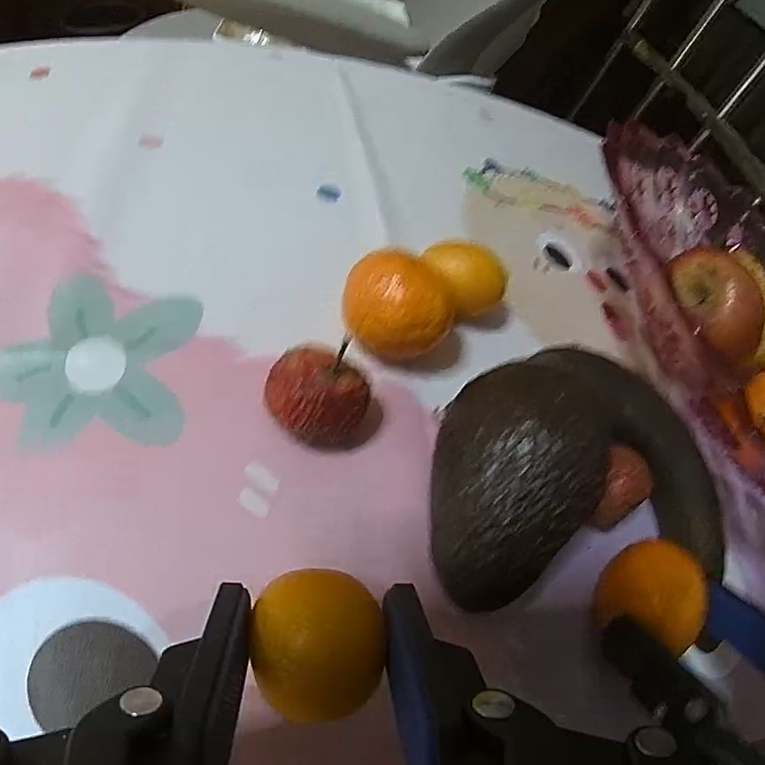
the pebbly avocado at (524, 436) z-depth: 6 inches.
